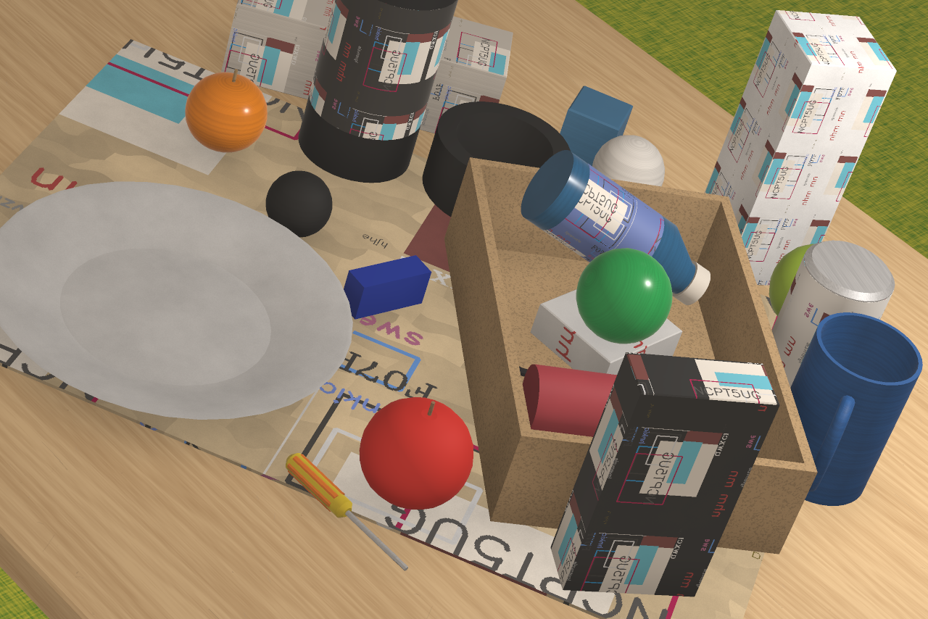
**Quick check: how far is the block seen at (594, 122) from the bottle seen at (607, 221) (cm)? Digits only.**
22

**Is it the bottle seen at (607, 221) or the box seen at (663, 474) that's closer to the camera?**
box

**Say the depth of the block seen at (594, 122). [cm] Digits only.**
186

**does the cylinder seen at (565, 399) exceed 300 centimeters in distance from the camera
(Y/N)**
N

